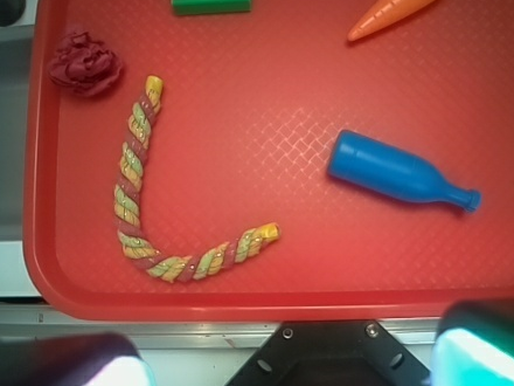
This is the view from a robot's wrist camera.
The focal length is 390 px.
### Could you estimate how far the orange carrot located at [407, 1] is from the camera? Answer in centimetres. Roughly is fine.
The orange carrot located at [407, 1] sits about 27 centimetres away.

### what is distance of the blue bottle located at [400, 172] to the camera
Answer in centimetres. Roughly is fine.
About 25 centimetres from the camera.

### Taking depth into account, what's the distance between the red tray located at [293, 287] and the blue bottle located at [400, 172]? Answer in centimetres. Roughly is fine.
Somewhere around 11 centimetres.

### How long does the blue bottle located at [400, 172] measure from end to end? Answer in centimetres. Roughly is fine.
It's 11 centimetres long.

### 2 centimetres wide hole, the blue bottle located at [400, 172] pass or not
no

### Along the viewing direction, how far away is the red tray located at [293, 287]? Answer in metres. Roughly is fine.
That's 0.27 metres.

